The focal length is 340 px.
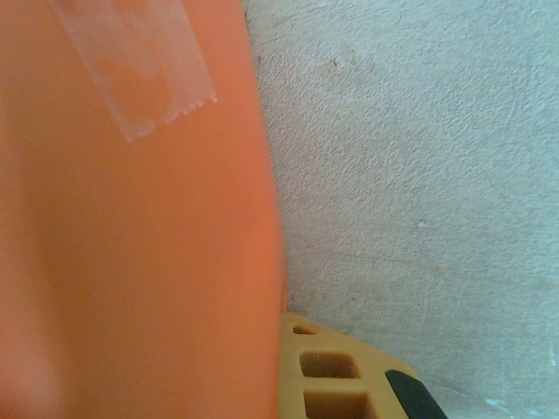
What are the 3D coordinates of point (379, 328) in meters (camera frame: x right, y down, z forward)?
(0.026, 0.031, 0.089)

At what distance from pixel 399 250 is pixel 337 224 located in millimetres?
16

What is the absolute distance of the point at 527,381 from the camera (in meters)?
0.082

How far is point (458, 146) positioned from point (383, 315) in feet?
0.148

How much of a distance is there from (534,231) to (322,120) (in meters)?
0.055

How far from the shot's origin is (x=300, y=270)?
0.091 meters

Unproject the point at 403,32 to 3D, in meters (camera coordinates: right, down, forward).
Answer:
(0.029, -0.040, 0.078)

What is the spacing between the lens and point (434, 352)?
3.39 inches

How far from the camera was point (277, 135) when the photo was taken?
0.287ft

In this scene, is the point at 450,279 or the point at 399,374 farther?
the point at 450,279

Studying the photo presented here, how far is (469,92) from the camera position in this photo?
0.251 ft

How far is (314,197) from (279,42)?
0.129ft

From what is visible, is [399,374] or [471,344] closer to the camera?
[399,374]

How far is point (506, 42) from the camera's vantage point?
7.3 cm

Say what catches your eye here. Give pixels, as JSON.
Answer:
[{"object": "tape strip", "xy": [144, 61]}]

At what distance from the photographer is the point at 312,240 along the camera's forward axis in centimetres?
8.9

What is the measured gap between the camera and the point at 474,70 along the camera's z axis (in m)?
0.075
